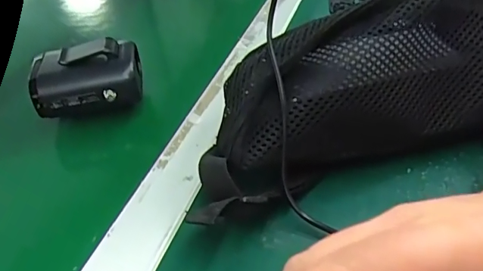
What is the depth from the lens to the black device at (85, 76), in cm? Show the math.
Edges: (28, 89), (142, 68)
Actual span across the line of sight ≈ 9.5 cm
Span in pixels = √((142 - 28)² + (89 - 68)²) = 116 px
Focal length ≈ 440 px
Depth = focal length · actual span / span in pixels = 440 · 9.5 / 116 = 36.0 cm
